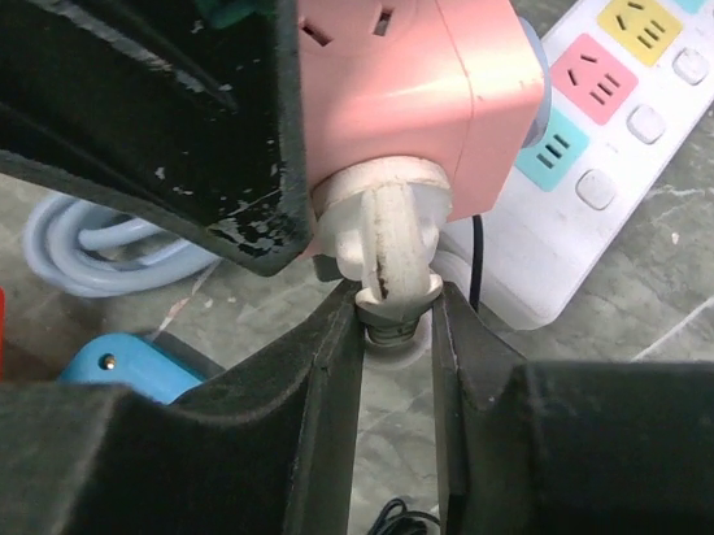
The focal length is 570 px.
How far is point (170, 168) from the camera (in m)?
0.090
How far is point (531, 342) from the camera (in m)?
0.247
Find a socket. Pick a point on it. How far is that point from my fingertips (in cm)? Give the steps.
Where the fingertips would meet: at (401, 291), depth ≈ 14.9 cm
Socket: at (636, 21), depth ≈ 26.7 cm
Ahead = object depth - fingertip depth = 26.7 - 14.9 = 11.8 cm
Right of the fingertips ≈ 10.8 cm
Down from the fingertips ≈ -11.4 cm
Straight-line distance = √(ahead² + right² + down²) = √(11.8² + 10.8² + (-11.4)²) = 19.6 cm
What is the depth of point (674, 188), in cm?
28.1
